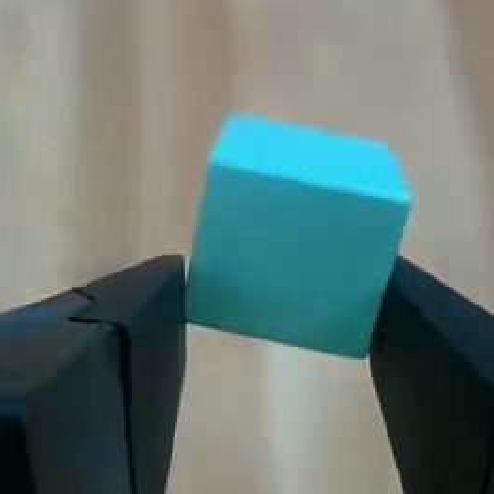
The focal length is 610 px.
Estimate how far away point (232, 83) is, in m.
0.272
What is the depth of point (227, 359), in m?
0.234
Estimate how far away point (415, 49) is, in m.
0.249
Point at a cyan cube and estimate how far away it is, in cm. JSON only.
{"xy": [306, 202], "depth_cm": 8.8}
